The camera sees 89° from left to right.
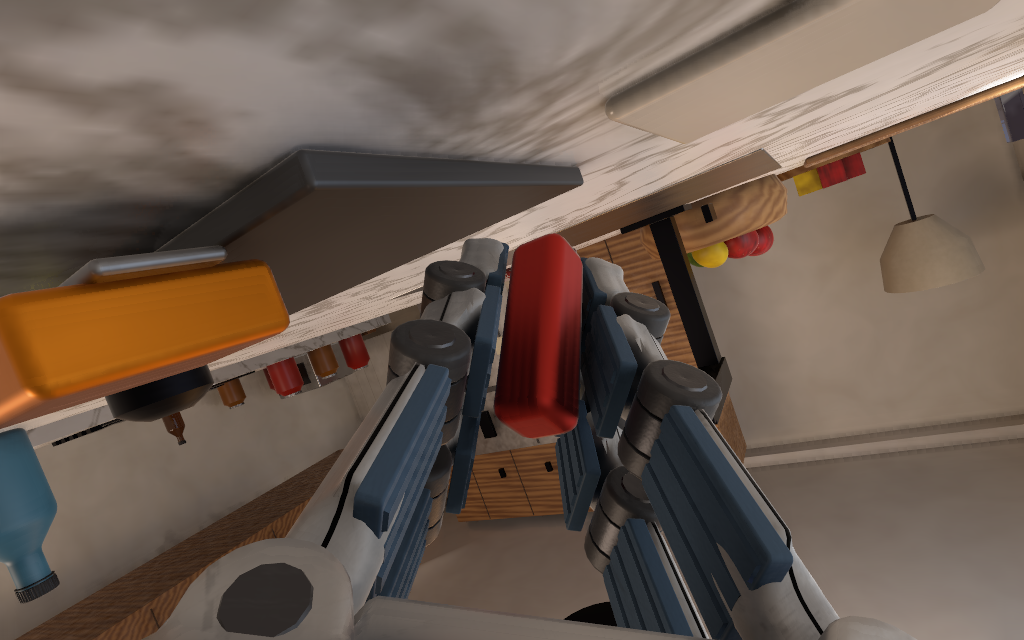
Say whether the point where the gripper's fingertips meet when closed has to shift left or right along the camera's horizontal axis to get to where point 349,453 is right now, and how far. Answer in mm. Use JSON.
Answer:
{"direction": "left", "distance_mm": 28}

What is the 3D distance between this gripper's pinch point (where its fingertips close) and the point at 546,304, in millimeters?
30

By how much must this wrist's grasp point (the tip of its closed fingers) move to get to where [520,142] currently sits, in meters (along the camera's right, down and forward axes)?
(-0.002, -0.071, 0.036)

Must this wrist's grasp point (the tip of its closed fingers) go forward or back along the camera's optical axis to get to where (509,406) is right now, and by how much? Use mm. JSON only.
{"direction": "back", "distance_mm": 38}

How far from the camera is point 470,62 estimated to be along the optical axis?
0.355 feet

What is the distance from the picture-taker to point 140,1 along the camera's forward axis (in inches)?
2.42

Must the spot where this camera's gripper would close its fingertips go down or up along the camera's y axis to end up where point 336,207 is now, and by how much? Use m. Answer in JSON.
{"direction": "up", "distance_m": 0.039}

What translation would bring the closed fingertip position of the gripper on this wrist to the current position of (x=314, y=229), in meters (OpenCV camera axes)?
(-0.065, -0.036, 0.010)

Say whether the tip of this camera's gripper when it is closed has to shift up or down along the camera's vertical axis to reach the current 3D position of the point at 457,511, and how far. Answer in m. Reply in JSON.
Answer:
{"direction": "down", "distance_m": 0.036}

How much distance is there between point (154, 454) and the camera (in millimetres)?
3885

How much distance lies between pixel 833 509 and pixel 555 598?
1.66 metres

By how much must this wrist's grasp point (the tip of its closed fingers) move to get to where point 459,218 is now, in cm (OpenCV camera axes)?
(-2.9, -5.5, 8.8)

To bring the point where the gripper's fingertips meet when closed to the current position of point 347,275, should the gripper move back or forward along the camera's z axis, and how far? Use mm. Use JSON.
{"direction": "forward", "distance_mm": 144}

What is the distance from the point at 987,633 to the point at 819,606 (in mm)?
2764

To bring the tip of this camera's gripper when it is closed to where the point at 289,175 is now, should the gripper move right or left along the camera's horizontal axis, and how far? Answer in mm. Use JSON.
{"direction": "left", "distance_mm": 57}

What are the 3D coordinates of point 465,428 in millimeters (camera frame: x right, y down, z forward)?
(-11, 25, 119)

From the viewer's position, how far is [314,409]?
510.5 cm

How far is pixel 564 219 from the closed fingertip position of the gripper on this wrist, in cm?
42.9

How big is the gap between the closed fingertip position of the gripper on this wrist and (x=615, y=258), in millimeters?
3141

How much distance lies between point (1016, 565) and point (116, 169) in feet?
10.39
